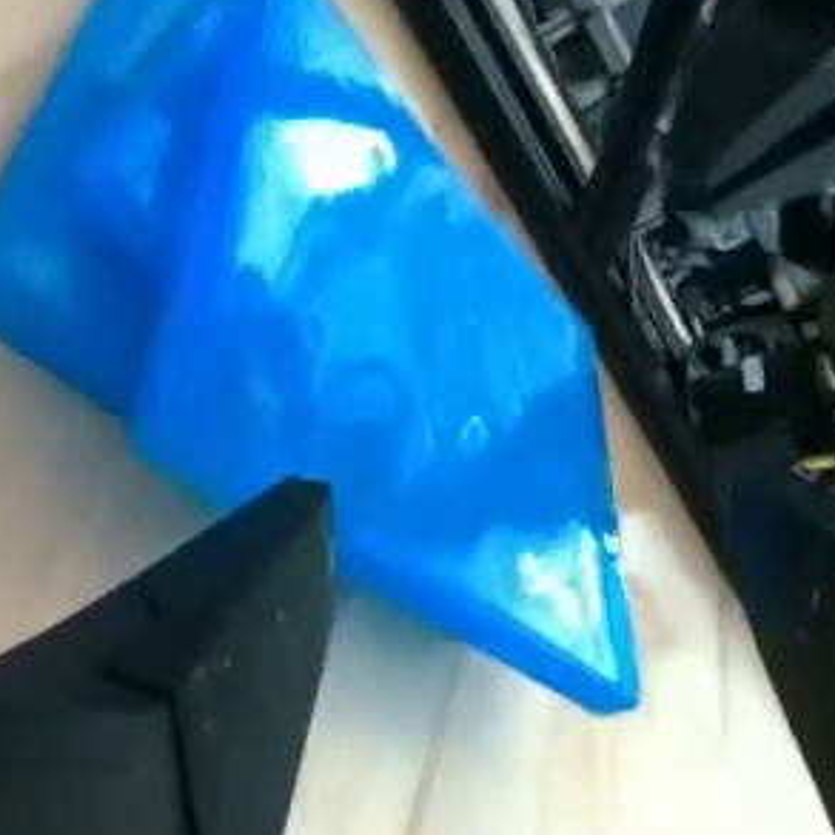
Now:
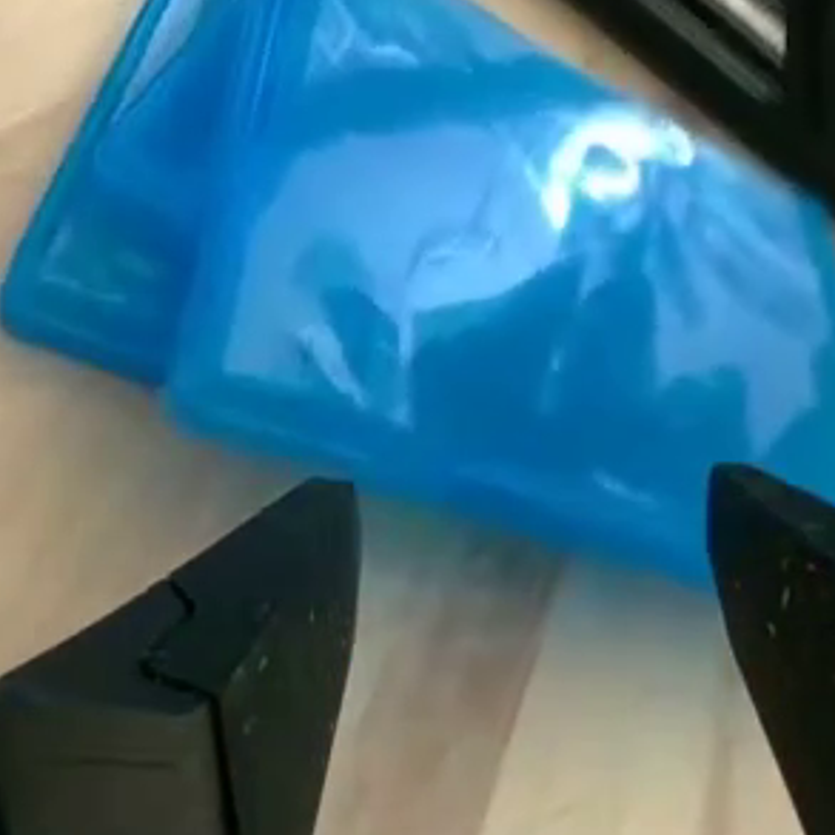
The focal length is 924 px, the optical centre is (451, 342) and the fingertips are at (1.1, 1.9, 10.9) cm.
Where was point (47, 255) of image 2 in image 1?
out of view
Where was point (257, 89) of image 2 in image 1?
[218, 125]
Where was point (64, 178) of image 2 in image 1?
[21, 155]
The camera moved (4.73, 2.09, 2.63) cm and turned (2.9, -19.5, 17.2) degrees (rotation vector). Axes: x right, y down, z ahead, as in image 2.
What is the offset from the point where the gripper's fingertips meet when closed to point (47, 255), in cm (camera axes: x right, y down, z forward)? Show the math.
Match in image 1: out of view, so can't triangulate
Estimated depth ~ 15.0 cm
Right of the camera = (x - centre x) * depth / focal length = (47 - 451) * 15.0 / 924 = -6.6 cm
Down from the camera = (y - centre y) * depth / focal length = (255 - 342) * 15.0 / 924 = -1.4 cm
From the fingertips = (right, down, depth) - fingertips = (-6.6, -1.4, 15.0) - (1.1, 1.9, 10.9) = (-7.7, -3.3, 4.1) cm
Would the fingertips close on that exact spot? no
